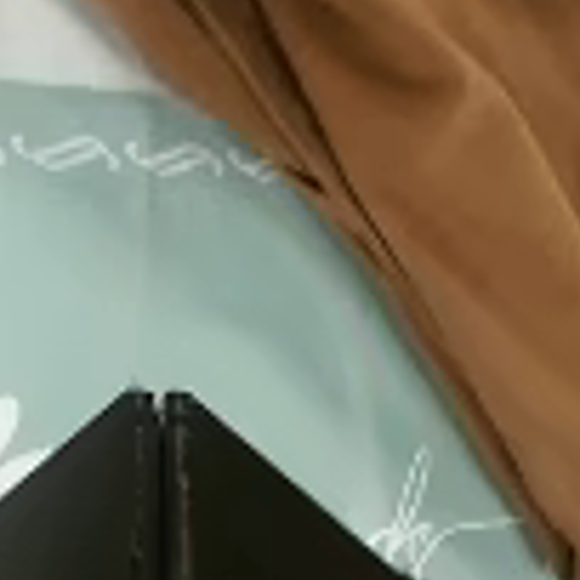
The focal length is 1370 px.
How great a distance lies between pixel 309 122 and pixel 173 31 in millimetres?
49

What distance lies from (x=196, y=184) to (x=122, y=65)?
4.1 centimetres

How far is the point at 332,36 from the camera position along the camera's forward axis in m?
0.38

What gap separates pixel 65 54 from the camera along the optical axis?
0.37 metres

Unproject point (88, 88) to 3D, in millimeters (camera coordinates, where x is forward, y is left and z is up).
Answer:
(377, 56, 56)

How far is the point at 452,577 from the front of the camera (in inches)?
17.92

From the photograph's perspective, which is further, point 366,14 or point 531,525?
point 531,525

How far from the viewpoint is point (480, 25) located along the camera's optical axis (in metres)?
0.43

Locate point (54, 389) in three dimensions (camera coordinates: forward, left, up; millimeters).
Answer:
(373, 65, -27)

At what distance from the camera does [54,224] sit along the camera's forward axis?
1.220 ft

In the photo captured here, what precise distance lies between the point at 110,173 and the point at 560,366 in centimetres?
16.0

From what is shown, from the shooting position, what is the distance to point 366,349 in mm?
434

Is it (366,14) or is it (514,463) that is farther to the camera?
(514,463)

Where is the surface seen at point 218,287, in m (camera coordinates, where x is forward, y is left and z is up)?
(0.403, 0.021, 0.001)

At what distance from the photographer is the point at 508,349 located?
435 millimetres

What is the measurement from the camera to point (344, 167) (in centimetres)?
39.6

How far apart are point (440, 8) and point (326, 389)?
0.12m

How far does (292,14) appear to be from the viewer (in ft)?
1.22
